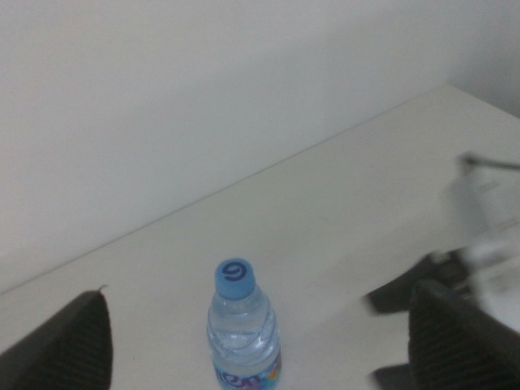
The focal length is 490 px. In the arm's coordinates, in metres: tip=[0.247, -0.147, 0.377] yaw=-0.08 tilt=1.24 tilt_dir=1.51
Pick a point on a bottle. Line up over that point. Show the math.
Bottle: at (241, 326)
Spot straight below the gripper: below the picture
Error right in the picture ≈ -0.025 m
Error up in the picture ≈ 0.156 m
Picture right, in the arm's axes = (cos(yaw), sin(yaw)) = (cos(-0.08), sin(-0.08)) = (0.997, -0.080)
Picture up, in the arm's axes = (-sin(yaw), cos(yaw)) = (0.080, 0.997)
Move = error right × picture right + error up × picture up = -0.025 × (0.997, -0.080) + 0.156 × (0.080, 0.997) = (-0.012, 0.158) m
New position = tip + move = (0.247, -0.147) + (-0.012, 0.158) = (0.235, 0.011) m
Length of the move = √((-0.012)² + 0.158²) = 0.158 m
Lined up to begin with (within 0.02 m)? 0.158 ≥ 0.02, so no
